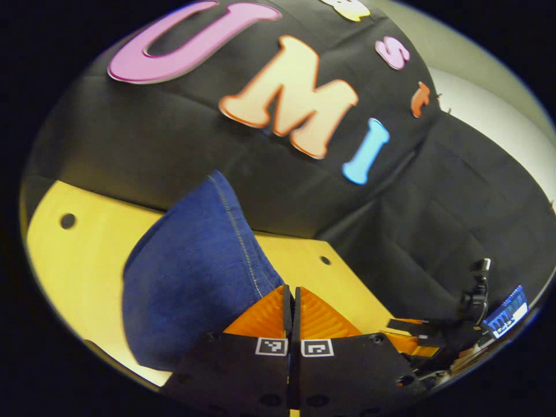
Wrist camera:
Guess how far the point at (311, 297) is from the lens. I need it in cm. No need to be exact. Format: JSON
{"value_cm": 11}
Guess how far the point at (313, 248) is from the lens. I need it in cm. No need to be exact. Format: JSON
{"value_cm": 77}
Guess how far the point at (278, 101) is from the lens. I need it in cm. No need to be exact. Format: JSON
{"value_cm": 34}
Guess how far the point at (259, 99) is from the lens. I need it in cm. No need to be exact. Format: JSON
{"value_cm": 32}
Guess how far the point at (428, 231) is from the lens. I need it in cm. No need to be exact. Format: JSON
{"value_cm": 62}
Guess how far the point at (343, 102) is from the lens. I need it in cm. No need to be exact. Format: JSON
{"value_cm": 39}
